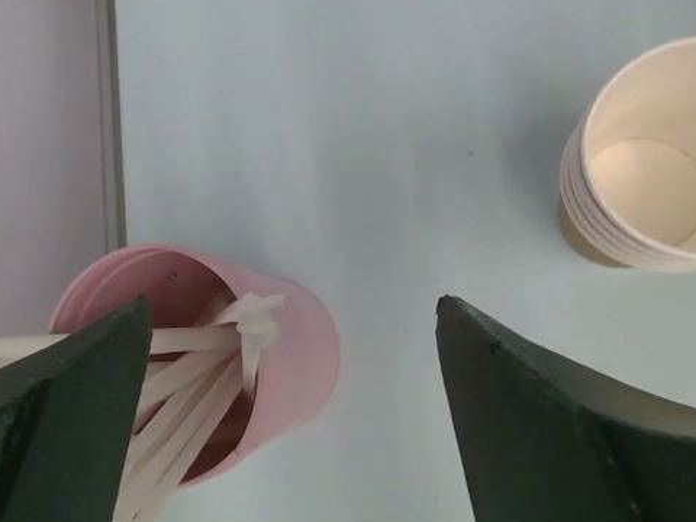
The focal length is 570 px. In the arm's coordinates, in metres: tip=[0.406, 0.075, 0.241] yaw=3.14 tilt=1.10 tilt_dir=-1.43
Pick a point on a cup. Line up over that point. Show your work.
Cup: at (659, 171)
Spot straight below the gripper: (393, 340)
Gap right in the picture ≈ 0.148 m
Gap up in the picture ≈ 0.081 m
Picture right, in the arm's axes = (cos(yaw), sin(yaw)) = (cos(3.14), sin(3.14)) = (-1.000, 0.002)
Picture up, in the arm's axes = (-sin(yaw), cos(yaw)) = (-0.002, -1.000)
Move = gap right × picture right + gap up × picture up = 0.148 × (-1.000, 0.002) + 0.081 × (-0.002, -1.000) = (-0.148, -0.081) m
New position = tip + move = (0.406, 0.075) + (-0.148, -0.081) = (0.258, -0.006) m
Distance to move = √((-0.148)² + (-0.081)²) = 0.169 m
Lined up before moving (within 0.02 m)? 0.169 ≥ 0.02, so no
